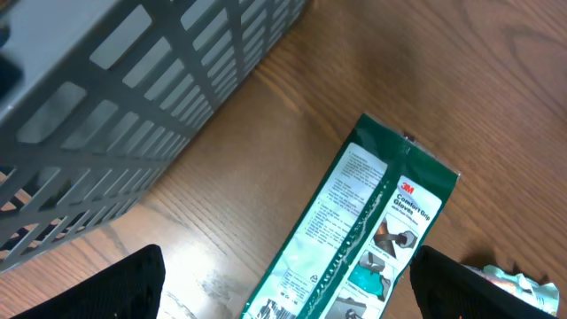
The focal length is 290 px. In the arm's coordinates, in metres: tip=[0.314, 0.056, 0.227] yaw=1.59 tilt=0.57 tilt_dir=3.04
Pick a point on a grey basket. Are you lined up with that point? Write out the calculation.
Grey basket: pixel (125, 87)
Spot straight below the gripper: (268, 212)
Offset right in the image ≈ -0.067 m
Offset up in the image ≈ 0.067 m
Image right, in the arm's axes = (cos(yaw), sin(yaw)) = (cos(1.59), sin(1.59)) = (-0.019, 1.000)
Image up, in the arm's axes = (-sin(yaw), cos(yaw)) = (-1.000, -0.019)
Move = offset right × image right + offset up × image up = -0.067 × (-0.019, 1.000) + 0.067 × (-1.000, -0.019) = (-0.066, -0.068) m
New position = tip + move = (0.314, 0.056) + (-0.066, -0.068) = (0.248, -0.012) m
Length of the move = √((-0.066)² + (-0.068)²) = 0.095 m
Lined up (within 0.02 m)? 0.095 ≥ 0.02, so no
